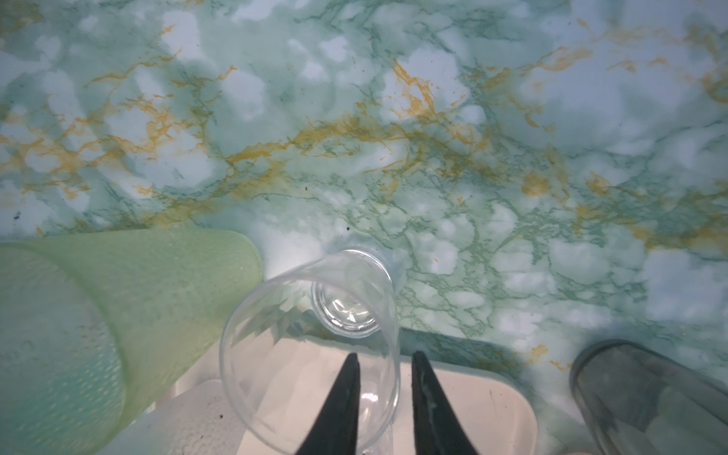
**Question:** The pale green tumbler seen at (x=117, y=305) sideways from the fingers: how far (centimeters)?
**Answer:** left by 8.8 centimeters

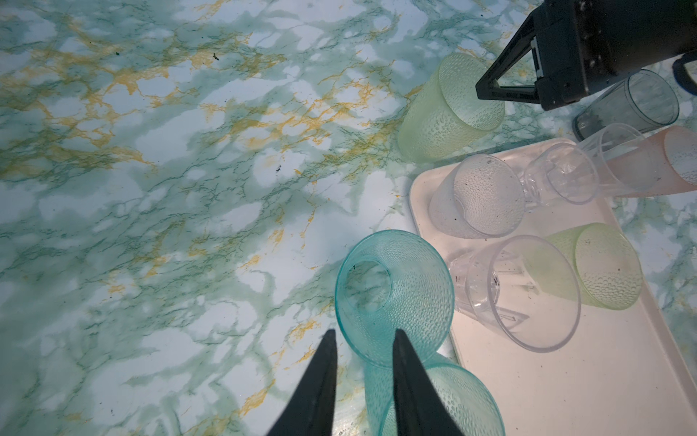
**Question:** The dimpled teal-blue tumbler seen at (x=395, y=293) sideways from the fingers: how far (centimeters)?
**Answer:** right by 3.6 centimeters

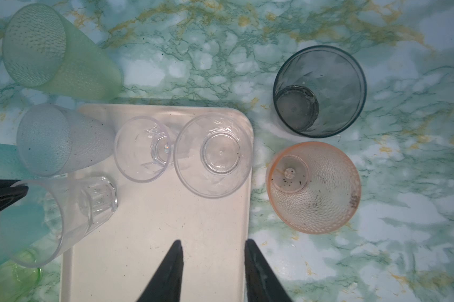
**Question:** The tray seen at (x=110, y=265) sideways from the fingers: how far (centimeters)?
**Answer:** left by 15.0 centimeters

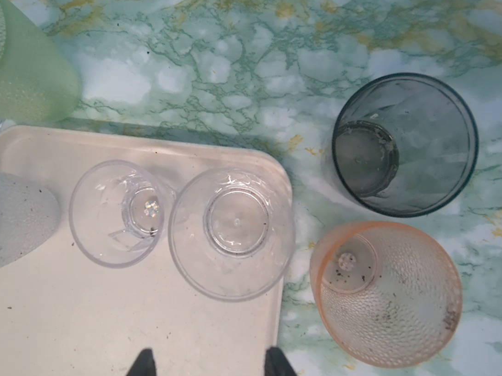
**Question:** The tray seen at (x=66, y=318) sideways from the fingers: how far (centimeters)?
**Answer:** left by 12.4 centimeters

